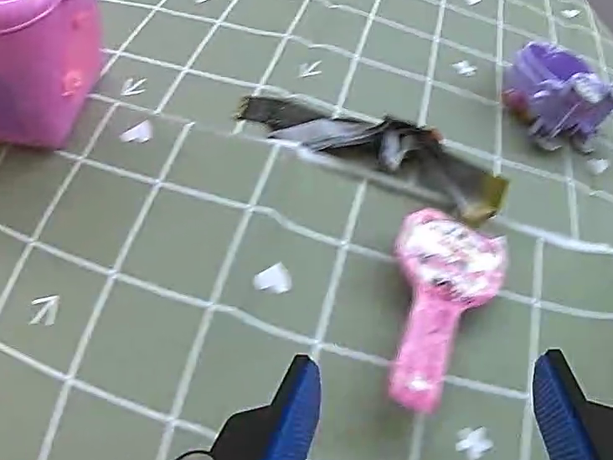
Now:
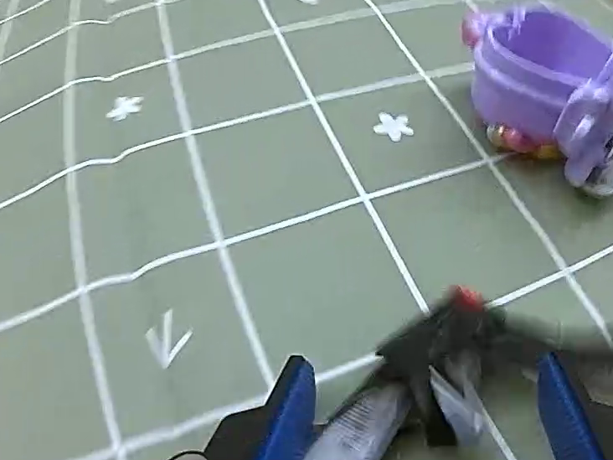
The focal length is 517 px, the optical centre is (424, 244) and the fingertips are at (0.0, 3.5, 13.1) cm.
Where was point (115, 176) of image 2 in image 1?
[326, 12]
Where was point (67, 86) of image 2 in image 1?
out of view
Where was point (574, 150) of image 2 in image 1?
[535, 111]
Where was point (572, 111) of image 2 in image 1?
[540, 87]
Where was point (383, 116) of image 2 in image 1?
[463, 62]
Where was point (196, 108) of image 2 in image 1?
[381, 10]
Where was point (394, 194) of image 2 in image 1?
[443, 89]
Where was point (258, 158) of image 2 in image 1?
[394, 43]
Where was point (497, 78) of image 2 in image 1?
[522, 67]
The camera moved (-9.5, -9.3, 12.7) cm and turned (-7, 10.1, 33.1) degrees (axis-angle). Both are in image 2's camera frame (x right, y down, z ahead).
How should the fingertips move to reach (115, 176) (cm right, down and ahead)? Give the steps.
Same point in image 1: (326, 12)
Lens distortion: too large to triangulate
Depth ≈ 15.3 cm
Right of the camera ≈ -10.6 cm
Down from the camera ≈ -2.3 cm
From the fingertips = (right, down, depth) - fingertips = (-10.6, -2.3, 15.3) - (0.0, 3.5, 13.1) = (-10.6, -5.8, 2.2) cm
Would closing now pinch that exact spot? no
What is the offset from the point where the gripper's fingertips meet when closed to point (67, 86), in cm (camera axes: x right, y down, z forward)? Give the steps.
Same point in image 1: out of view, so can't triangulate
Depth ≈ 17.2 cm
Right of the camera ≈ -15.0 cm
Down from the camera ≈ -6.6 cm
From the fingertips = (right, down, depth) - fingertips = (-15.0, -6.6, 17.2) - (0.0, 3.5, 13.1) = (-15.0, -10.1, 4.1) cm
Would closing now pinch that exact spot? no
